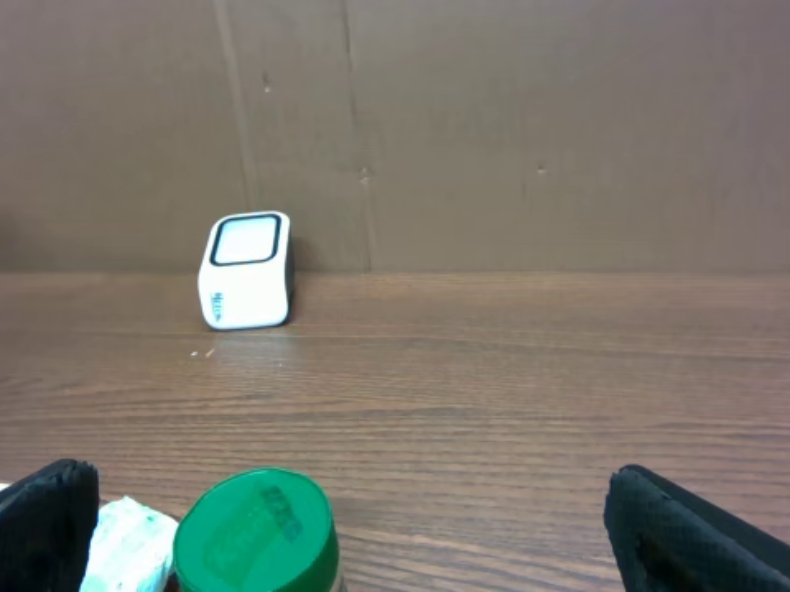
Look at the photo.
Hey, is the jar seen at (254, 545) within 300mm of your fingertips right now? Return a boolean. True
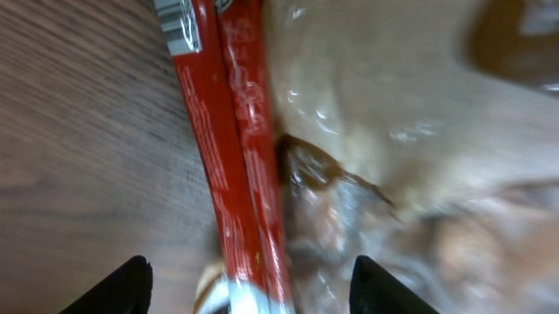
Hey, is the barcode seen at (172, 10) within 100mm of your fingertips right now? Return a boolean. True
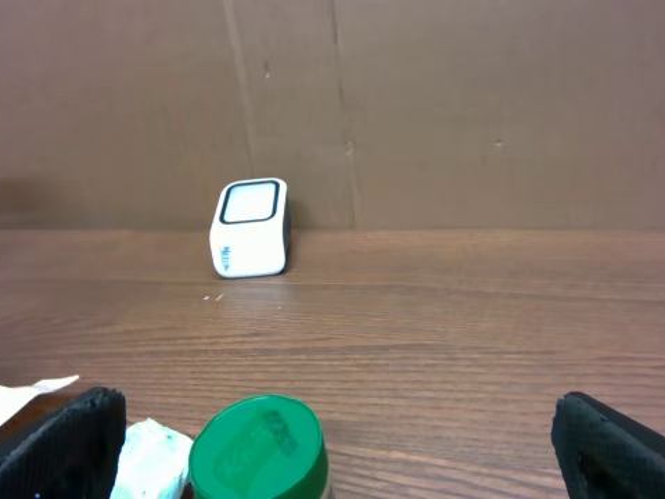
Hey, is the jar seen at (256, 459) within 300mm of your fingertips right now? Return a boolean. True
